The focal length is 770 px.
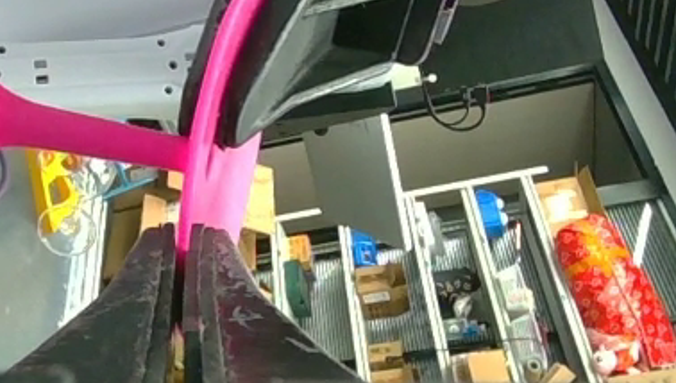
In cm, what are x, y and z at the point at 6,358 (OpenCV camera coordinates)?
(-33.6, 17.2, 74.6)

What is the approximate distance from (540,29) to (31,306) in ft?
2.21

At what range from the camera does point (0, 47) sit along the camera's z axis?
470mm

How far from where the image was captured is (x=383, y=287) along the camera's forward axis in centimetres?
425.6

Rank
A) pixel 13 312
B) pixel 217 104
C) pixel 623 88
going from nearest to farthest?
pixel 217 104
pixel 13 312
pixel 623 88

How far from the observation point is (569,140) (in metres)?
4.58

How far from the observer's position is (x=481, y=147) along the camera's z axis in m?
4.59

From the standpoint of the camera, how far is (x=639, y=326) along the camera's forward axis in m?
3.86

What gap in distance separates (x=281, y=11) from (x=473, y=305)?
3996 millimetres

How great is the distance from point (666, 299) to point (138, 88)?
3.98 metres

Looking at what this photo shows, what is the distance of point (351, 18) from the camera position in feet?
0.69

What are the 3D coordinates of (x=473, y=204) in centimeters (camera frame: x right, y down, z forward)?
(69.1, 6.5, 429.7)

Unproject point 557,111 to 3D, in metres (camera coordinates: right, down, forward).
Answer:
(1.204, -0.457, 4.596)

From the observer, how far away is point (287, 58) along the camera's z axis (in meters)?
0.17

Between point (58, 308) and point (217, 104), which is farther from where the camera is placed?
point (58, 308)

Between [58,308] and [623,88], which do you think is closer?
[58,308]

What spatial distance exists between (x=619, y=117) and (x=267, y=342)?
185.60 inches

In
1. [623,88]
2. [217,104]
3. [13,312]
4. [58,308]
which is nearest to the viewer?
[217,104]

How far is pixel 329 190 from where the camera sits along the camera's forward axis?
3.897ft

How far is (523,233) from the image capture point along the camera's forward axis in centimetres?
424.3

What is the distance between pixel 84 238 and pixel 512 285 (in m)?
3.35
